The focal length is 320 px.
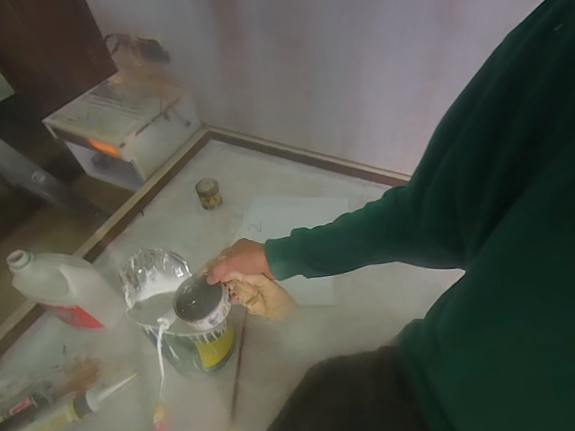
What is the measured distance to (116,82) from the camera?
3.965ft

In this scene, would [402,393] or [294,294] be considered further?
[294,294]

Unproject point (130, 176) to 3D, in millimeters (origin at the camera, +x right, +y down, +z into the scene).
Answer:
(-682, -172, 1422)

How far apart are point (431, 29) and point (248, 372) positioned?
89.5 cm

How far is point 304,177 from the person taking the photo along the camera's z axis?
1.187 metres

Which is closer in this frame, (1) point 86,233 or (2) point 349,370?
(2) point 349,370

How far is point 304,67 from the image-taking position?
3.340 feet

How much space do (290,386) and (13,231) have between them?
1.500m

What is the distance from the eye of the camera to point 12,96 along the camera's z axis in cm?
178.6

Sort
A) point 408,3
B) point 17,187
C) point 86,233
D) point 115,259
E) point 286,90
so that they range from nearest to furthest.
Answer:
point 408,3 → point 115,259 → point 286,90 → point 17,187 → point 86,233

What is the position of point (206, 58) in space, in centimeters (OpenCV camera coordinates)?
(-25.4, -49.0, 102.4)

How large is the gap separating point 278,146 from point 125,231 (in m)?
0.613

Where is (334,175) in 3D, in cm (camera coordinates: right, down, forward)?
(16.9, -14.4, 117.4)

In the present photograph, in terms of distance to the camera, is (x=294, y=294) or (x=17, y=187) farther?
(x=17, y=187)

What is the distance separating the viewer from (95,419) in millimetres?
688

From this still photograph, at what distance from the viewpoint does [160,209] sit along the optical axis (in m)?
1.083

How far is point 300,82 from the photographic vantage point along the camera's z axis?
1071 mm

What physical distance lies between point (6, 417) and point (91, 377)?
0.515ft

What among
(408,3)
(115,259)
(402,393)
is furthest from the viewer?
(115,259)

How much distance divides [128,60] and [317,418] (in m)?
1.203

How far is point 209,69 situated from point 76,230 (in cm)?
117.4

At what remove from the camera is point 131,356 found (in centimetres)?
79.4

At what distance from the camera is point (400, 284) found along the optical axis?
2.666 feet
